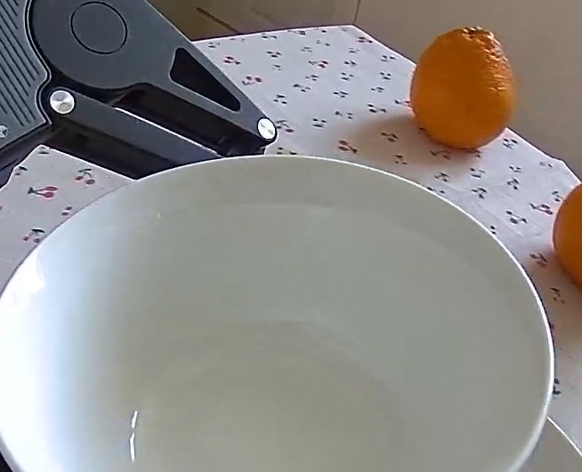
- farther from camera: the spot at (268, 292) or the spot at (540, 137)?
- The spot at (540, 137) is deeper.
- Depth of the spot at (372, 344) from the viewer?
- The camera is 15.1cm from the spot at (372, 344).
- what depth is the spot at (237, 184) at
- Roughly 15.0cm.
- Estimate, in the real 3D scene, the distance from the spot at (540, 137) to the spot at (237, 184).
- roughly 113.2cm
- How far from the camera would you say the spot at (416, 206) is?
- Somewhere near 14.7cm.
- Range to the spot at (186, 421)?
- Estimated at 14.1cm.
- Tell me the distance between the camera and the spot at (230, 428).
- Roughly 14.2cm from the viewpoint.
